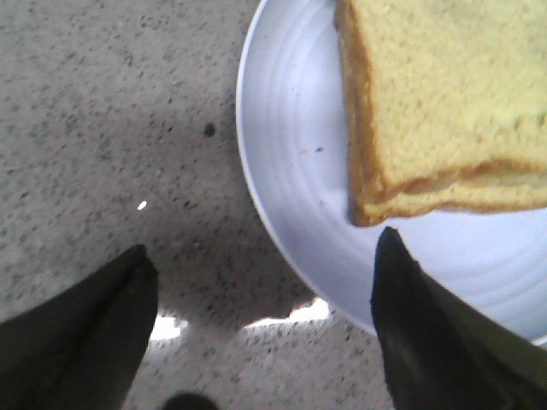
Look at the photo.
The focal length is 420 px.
What distance is the point at (x=455, y=174) from the camera at? Roughly is fine.

about 17 cm

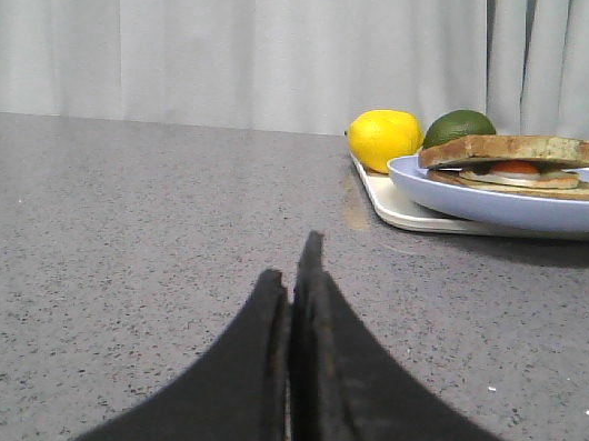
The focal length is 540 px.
What distance is the avocado near (x=458, y=126) from the camera at? Roughly is fine.

about 63 cm

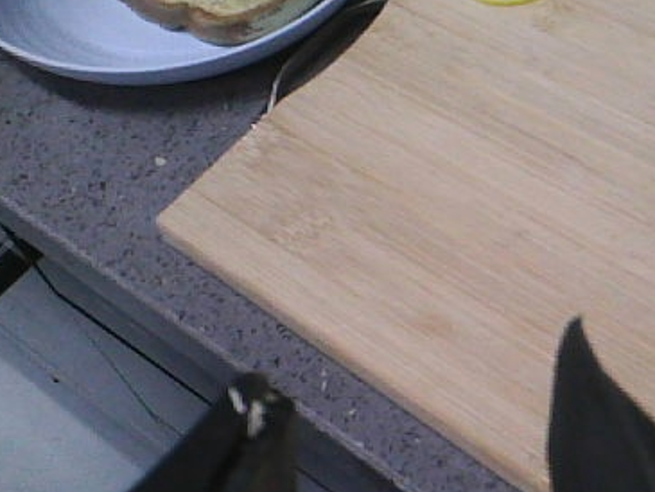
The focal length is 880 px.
What distance is the point at (x=445, y=17) from the camera at? Roughly is fine.

about 40 cm

